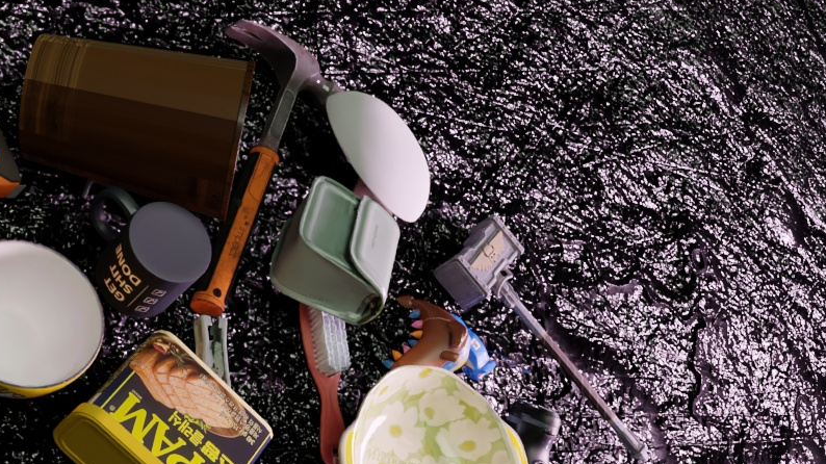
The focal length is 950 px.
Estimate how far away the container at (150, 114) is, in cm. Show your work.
Opposite edges: (19, 101), (239, 143)
Physical span ≈ 18.3 cm
Apparent span = √((239 − 19)² + (143 − 101)²) = 224 px
Depth = focal length × physical span ÷ apparent span = 950 × 18.3 ÷ 224 = 77.6 cm
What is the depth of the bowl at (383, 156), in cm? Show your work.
Opposite edges: (332, 93), (416, 220)
Physical span ≈ 15.2 cm
Apparent span = √((416 − 332)² + (220 − 93)²) = 152 px
Depth = focal length × physical span ÷ apparent span = 950 × 15.2 ÷ 152 = 95.0 cm
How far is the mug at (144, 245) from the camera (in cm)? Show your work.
Opposite edges: (124, 191), (124, 314)
Physical span ≈ 10.1 cm
Apparent span = 314 − 191 = 123 px
Depth = focal length × physical span ÷ apparent span = 950 × 10.1 ÷ 123 = 78.0 cm
